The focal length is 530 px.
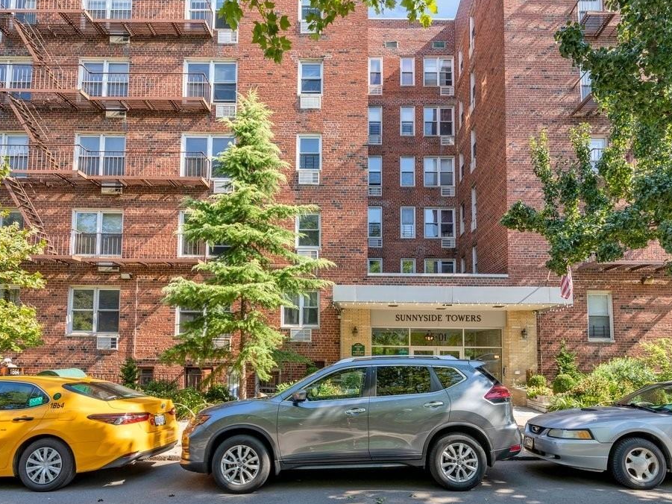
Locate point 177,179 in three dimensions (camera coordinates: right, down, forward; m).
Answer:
(-5.19, -2.39, 18.05)

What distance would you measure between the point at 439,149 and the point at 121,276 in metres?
16.2

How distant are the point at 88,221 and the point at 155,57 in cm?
637

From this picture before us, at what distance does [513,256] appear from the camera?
17.1 metres

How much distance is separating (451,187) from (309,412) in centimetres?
2110

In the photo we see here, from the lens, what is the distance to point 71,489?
22.6ft

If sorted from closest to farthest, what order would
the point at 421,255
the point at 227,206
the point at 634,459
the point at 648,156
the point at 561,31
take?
the point at 634,459 < the point at 561,31 < the point at 648,156 < the point at 227,206 < the point at 421,255

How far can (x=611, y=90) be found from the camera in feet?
25.1

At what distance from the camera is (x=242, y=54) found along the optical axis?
64.1ft

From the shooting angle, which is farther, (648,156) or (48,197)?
(48,197)

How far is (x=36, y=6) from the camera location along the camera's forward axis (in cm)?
2030

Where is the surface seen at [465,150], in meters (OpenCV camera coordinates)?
(6.12, -4.74, 24.55)

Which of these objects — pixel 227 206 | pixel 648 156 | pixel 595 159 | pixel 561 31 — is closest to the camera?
pixel 561 31

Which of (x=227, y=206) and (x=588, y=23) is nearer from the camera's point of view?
(x=227, y=206)

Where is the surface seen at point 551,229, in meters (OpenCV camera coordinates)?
(4.70, -0.50, 11.19)

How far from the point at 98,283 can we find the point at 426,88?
18.4 m

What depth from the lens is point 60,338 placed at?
18.2 m

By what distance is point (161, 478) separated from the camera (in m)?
7.42

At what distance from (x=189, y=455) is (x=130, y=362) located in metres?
11.2

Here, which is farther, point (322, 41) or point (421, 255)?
point (421, 255)

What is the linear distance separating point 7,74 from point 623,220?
20.8 meters

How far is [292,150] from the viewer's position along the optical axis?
19012 millimetres

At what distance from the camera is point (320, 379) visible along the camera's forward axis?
6886 millimetres
